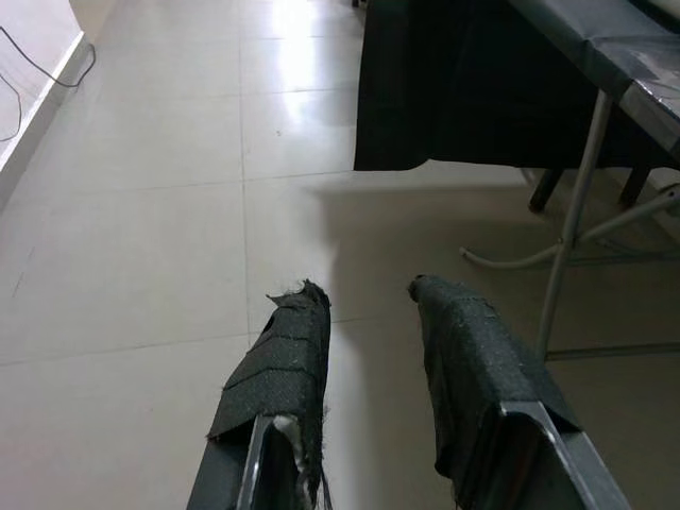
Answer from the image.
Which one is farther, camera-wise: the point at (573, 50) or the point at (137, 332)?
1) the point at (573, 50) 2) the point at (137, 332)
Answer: 2
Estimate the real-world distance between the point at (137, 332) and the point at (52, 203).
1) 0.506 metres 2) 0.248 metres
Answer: 1
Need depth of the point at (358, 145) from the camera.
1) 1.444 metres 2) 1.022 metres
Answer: 2
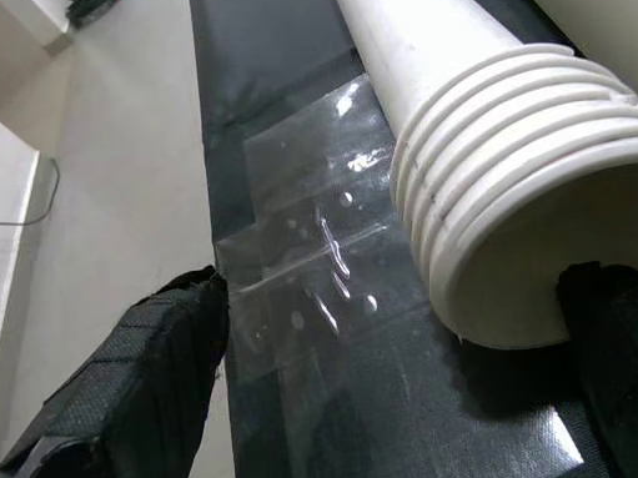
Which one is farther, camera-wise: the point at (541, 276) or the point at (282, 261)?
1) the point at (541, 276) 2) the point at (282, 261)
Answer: 2
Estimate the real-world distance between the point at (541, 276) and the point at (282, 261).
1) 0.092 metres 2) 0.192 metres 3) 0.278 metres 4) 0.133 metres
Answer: 1
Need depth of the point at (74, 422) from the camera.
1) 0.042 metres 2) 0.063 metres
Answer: 2
